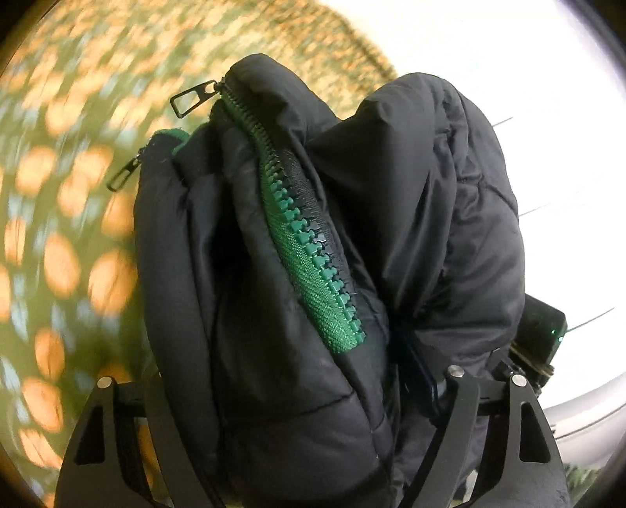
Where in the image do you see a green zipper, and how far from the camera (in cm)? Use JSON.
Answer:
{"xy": [309, 250], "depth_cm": 7.0}

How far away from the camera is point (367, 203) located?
0.08m

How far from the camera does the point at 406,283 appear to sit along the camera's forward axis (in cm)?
9.2

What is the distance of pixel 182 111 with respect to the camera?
212 mm

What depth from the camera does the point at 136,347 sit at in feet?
0.42

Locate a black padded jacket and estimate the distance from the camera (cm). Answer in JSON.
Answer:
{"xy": [298, 273], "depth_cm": 6.9}

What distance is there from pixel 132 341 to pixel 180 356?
0.10 meters

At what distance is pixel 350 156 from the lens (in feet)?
0.27

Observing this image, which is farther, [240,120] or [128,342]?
[128,342]

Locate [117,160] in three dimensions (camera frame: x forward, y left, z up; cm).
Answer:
(14.7, 16.8, 8.7)

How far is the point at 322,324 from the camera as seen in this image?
66mm

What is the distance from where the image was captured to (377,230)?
0.277 ft

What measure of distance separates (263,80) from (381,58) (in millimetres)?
1497

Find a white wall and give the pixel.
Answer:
[529, 98]

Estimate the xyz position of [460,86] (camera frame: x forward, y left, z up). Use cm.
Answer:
(130.8, -122.8, 142.8)

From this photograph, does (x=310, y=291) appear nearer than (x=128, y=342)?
Yes

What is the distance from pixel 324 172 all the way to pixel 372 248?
3.3cm

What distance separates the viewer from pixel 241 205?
0.07 m

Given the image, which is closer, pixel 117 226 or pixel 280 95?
pixel 280 95
